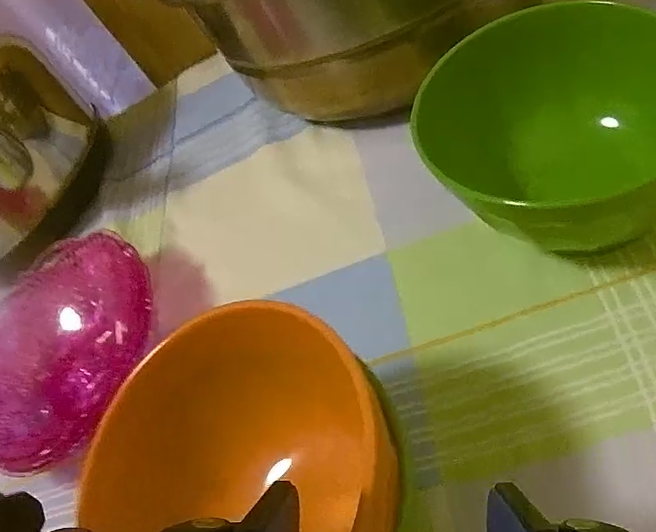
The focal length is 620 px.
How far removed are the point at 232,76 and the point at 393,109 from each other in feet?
0.77

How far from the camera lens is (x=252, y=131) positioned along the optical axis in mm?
517

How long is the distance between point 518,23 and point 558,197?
0.10 meters

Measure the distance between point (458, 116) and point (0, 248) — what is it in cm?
44.1

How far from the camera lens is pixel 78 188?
22.36 inches

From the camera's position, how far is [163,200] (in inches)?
20.65

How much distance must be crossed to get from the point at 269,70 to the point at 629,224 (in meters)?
0.26

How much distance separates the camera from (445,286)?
0.34 m

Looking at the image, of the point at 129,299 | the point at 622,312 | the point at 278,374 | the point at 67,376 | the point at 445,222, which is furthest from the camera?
the point at 67,376

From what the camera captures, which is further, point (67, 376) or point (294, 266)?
point (67, 376)

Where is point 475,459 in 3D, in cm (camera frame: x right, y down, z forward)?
(6.7, 8.9, 27.3)

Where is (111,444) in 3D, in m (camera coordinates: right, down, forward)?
(-0.098, 0.077, 0.263)

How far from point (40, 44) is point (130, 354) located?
0.41 metres

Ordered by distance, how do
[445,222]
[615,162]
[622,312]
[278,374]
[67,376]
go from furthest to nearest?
[67,376] > [445,222] > [615,162] > [622,312] > [278,374]

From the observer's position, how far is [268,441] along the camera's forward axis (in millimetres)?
261

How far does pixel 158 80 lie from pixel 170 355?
484 millimetres

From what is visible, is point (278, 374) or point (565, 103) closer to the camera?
point (278, 374)

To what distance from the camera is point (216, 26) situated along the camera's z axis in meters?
0.41

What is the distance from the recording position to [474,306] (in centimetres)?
32.1

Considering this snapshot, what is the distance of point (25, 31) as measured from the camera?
0.58 meters

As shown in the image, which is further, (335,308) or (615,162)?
(335,308)

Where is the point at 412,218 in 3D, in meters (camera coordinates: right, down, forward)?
(0.050, -0.029, 0.377)

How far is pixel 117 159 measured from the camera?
0.61 meters
